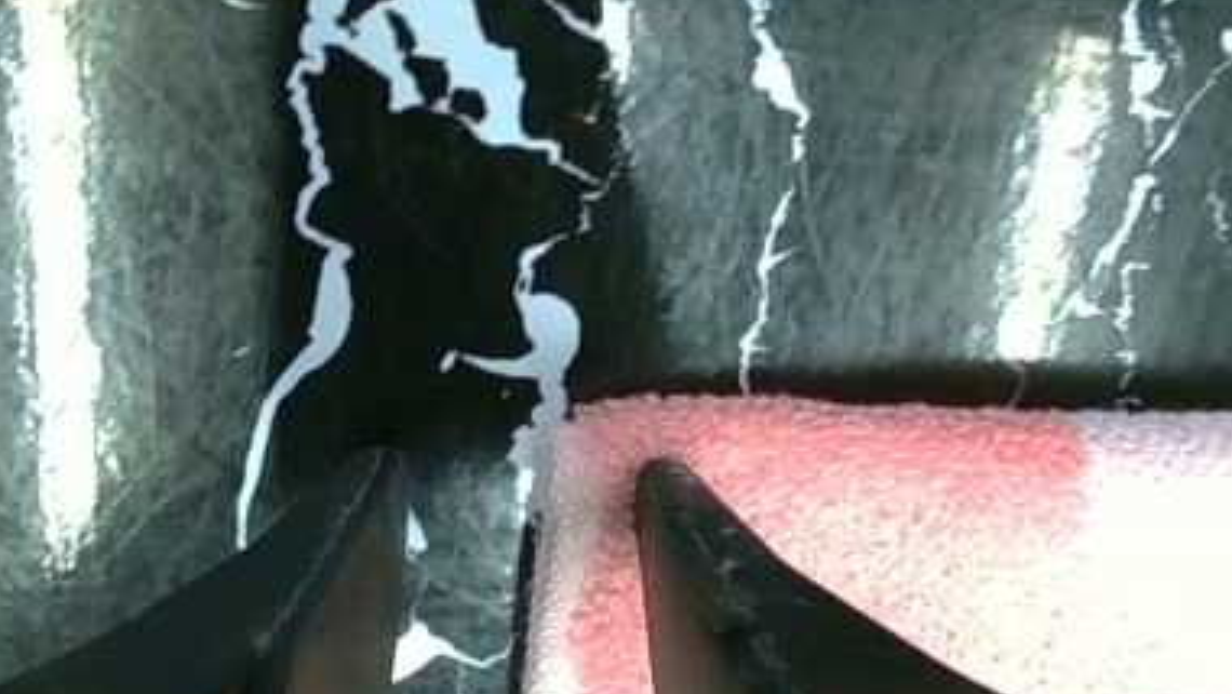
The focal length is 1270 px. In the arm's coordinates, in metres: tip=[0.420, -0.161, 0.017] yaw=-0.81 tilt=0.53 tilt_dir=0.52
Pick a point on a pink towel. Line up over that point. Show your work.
Pink towel: at (1103, 565)
Spot straight below the gripper: (515, 476)
Offset right in the image ≈ 0.079 m
Offset up in the image ≈ -0.017 m
Image right, in the arm's axes = (cos(yaw), sin(yaw)) = (cos(-0.81), sin(-0.81)) = (0.689, -0.724)
Image up, in the arm's axes = (-sin(yaw), cos(yaw)) = (0.724, 0.689)
Move = offset right · image right + offset up · image up = 0.079 · (0.689, -0.724) + (-0.017) · (0.724, 0.689) = (0.042, -0.069) m
Target = tip + move = (0.420, -0.161) + (0.042, -0.069) = (0.462, -0.230) m
Distance to move = √(0.042² + (-0.069)²) = 0.081 m
Lined up before the move (within 0.02 m)? 0.081 ≥ 0.02, so no
